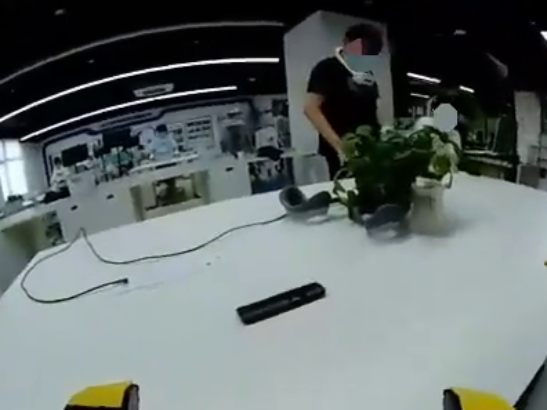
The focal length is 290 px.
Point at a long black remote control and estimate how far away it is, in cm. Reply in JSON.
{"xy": [281, 303], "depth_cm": 45.9}
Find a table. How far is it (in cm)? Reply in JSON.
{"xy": [292, 388], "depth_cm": 30.7}
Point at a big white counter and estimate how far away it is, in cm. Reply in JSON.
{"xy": [390, 345], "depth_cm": 35.4}
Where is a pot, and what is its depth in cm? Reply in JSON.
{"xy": [390, 171], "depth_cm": 69.6}
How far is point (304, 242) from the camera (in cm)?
70.9
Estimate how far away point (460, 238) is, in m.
0.647
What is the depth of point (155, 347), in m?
0.383
